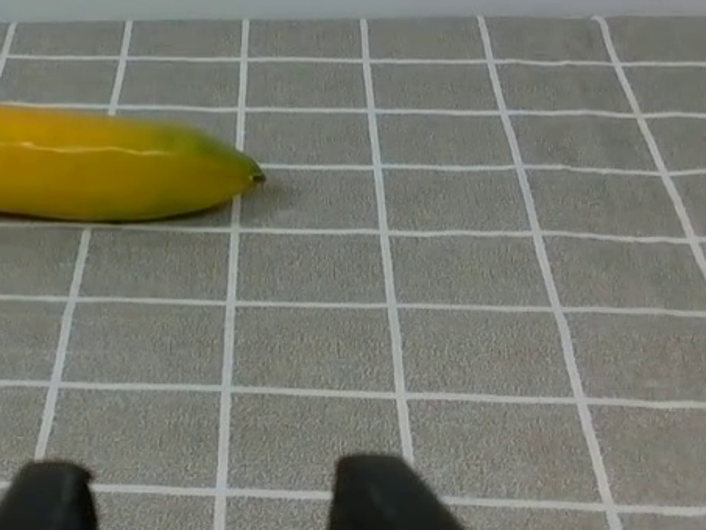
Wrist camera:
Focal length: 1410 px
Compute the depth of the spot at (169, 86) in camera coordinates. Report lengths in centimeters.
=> About 53.8 cm from the camera.
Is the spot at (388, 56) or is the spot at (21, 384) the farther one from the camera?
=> The more distant is the spot at (388, 56).
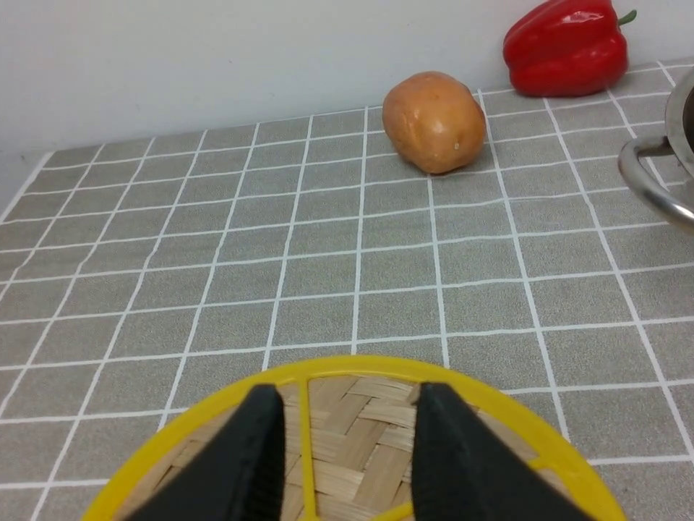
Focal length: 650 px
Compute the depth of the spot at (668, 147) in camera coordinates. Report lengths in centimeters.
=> About 30.7 cm from the camera.
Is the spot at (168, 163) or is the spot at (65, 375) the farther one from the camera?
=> The more distant is the spot at (168, 163).
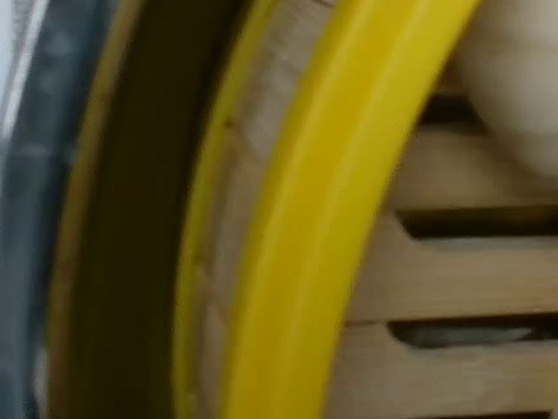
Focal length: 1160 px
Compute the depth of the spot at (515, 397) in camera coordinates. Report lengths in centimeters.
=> About 14.1 cm from the camera.
